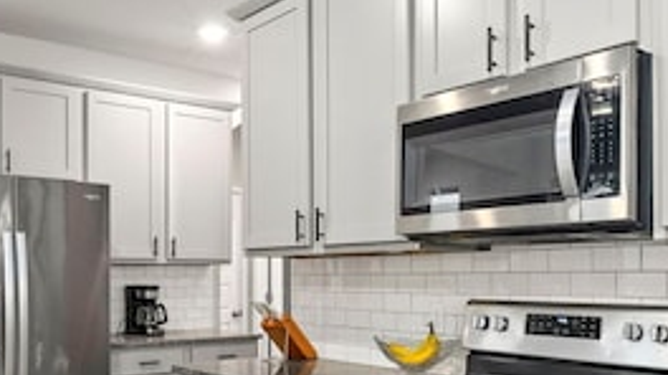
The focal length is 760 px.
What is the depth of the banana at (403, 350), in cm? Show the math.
Edges: (385, 357), (442, 342)
Real size: about 20.8 cm
Size in the image = sqrt((442 - 385)^2 + (357 - 342)^2) = 59 px
Depth = focal length * real size / size in the image = 760 * 20.8 / 59 = 267.9 cm
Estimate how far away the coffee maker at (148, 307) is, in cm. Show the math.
Edges: (146, 284), (146, 336)
Real size: about 32.3 cm
Size in the image = 336 - 284 = 52 px
Depth = focal length * real size / size in the image = 760 * 32.3 / 52 = 472.1 cm
